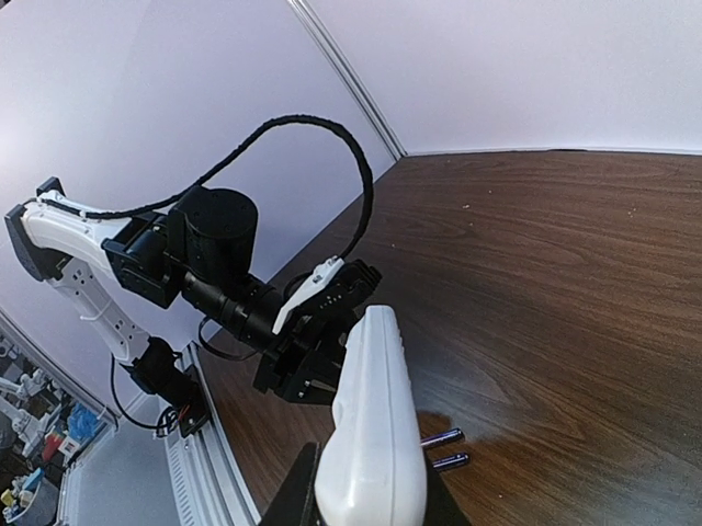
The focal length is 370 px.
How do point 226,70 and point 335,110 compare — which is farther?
point 335,110

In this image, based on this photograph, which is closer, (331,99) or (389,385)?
(389,385)

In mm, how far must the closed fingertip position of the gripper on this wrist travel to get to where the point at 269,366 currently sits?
202

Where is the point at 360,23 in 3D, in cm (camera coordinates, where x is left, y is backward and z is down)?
(-0.9, -72.5, -53.7)

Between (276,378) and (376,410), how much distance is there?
0.23m

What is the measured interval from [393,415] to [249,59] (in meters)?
0.89

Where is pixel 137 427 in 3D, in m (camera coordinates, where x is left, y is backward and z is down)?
(0.462, -0.639, 0.354)

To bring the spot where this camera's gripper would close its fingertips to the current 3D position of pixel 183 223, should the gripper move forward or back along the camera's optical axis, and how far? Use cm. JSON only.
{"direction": "forward", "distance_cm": 17.6}

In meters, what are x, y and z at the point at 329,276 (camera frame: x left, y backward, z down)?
(0.019, -0.265, 0.011)

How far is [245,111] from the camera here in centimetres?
77.9

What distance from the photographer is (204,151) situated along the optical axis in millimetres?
749

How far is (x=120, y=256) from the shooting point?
0.30 m

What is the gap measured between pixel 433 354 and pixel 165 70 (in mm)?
772

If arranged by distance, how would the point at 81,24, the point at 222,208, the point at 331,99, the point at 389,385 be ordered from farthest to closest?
the point at 331,99
the point at 81,24
the point at 222,208
the point at 389,385

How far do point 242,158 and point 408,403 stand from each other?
0.81m

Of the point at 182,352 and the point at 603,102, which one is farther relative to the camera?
the point at 182,352

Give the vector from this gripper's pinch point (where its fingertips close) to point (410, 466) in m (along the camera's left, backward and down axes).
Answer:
(-0.008, 0.031, -0.017)

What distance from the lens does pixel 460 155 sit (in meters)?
0.77

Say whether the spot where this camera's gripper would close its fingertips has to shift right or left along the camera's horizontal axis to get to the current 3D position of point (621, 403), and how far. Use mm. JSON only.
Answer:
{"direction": "right", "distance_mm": 219}

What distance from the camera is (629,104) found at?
0.42 m

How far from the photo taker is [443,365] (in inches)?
15.26

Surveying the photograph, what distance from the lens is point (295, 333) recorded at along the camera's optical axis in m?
0.29

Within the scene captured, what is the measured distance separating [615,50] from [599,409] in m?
0.48

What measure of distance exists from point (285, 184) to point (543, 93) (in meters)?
0.59

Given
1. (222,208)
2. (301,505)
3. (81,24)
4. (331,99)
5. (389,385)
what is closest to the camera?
(301,505)

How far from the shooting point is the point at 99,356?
27.24 inches

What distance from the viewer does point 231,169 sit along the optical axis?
2.577 ft
